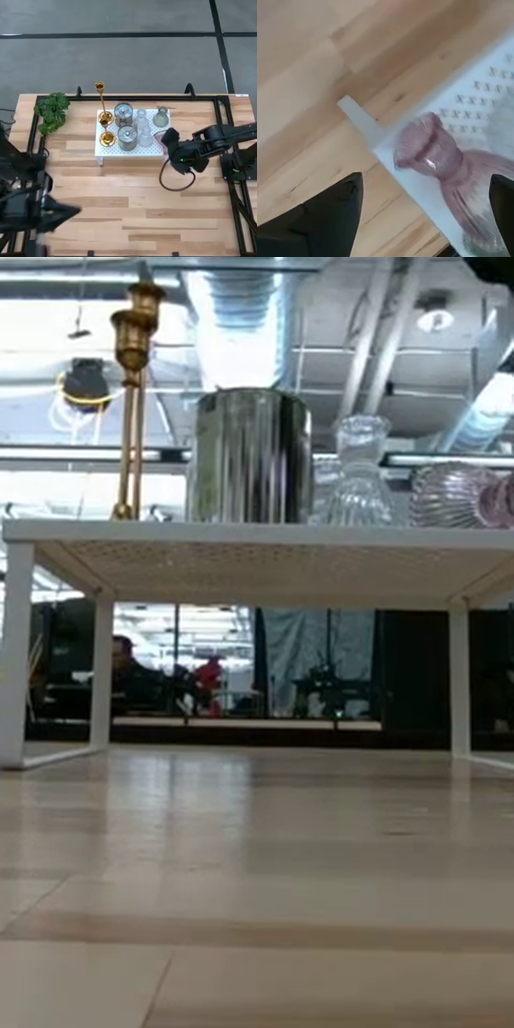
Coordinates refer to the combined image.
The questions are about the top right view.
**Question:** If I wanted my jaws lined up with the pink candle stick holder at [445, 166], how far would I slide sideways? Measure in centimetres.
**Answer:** For the pink candle stick holder at [445, 166]: 2 cm right.

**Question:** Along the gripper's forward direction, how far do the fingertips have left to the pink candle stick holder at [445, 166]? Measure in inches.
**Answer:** Estimated 2 in.

